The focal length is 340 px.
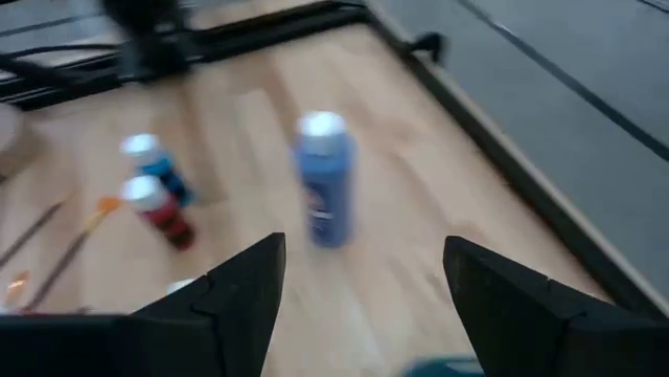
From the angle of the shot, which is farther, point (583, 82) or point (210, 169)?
point (583, 82)

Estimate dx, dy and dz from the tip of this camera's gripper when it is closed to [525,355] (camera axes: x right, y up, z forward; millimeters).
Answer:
(28, -15, -41)

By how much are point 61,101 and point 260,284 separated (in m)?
0.632

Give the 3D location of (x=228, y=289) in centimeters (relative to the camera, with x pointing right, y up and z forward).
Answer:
(-2.1, -2.0, 6.8)

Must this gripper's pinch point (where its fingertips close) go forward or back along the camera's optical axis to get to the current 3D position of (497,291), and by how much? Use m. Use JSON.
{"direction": "back", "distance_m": 0.032}

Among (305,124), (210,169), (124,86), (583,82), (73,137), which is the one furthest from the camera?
(583,82)

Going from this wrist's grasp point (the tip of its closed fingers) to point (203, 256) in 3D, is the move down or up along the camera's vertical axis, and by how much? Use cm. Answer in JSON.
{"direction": "down", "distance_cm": 5.4}

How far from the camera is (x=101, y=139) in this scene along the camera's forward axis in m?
0.481

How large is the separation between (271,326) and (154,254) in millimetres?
337

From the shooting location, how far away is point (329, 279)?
0.351 metres

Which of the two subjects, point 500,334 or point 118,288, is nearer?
point 500,334

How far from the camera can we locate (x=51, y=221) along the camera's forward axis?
40.4 cm

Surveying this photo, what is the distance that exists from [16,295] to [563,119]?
204.9 centimetres

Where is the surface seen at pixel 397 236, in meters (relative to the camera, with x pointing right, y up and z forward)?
(0.070, -0.051, 0.376)

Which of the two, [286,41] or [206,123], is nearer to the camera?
[206,123]

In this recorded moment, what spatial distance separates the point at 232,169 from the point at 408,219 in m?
0.231

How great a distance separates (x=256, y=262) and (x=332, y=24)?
2.057ft

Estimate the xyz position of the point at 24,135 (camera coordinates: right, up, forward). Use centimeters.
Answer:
(-42.2, 7.4, 45.7)

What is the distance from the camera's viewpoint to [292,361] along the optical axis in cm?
30.8

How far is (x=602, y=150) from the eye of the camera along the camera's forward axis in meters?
1.565

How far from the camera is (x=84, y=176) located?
443mm

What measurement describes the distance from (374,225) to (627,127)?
190.4 centimetres

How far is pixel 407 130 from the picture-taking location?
0.468 meters

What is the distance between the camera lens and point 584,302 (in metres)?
0.064

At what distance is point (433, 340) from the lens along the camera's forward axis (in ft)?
1.027

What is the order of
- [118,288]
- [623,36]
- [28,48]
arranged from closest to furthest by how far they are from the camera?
[118,288], [28,48], [623,36]

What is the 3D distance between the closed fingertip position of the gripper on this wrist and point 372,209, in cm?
29.0
